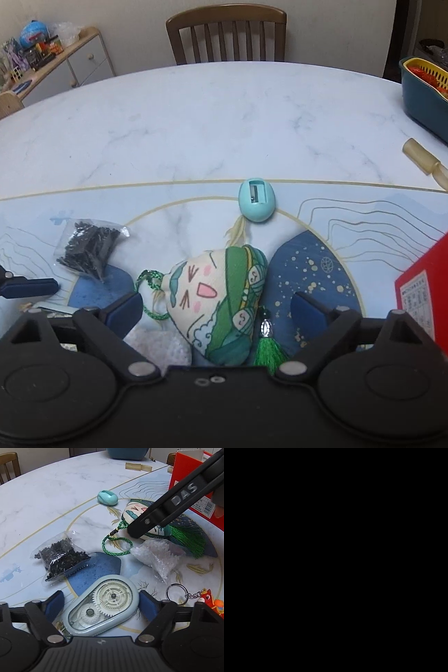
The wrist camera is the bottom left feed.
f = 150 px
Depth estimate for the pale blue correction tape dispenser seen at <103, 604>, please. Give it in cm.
Approximately 14.6 centimeters.
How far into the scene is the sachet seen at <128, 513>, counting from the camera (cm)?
19.6 centimeters or so.
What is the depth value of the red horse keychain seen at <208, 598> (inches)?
Somewhere near 6.2 inches.
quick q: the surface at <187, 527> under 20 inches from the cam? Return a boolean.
true
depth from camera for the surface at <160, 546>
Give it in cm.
Around 18.6 centimeters.
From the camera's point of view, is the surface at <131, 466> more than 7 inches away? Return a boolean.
true
